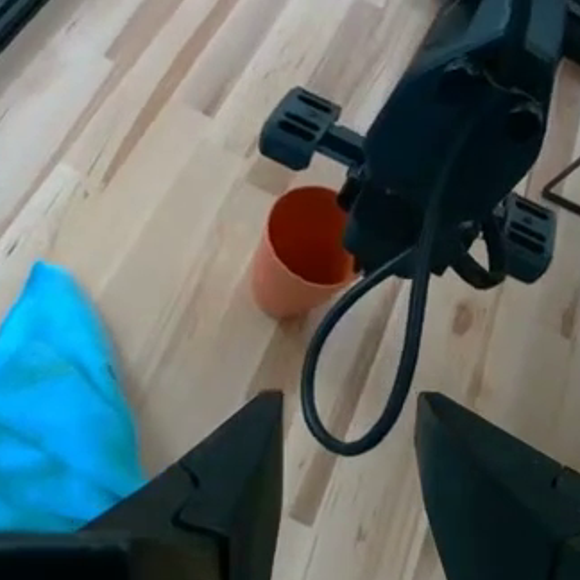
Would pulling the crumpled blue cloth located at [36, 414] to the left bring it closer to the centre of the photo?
No.

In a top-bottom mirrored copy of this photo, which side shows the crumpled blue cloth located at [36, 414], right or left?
Left.

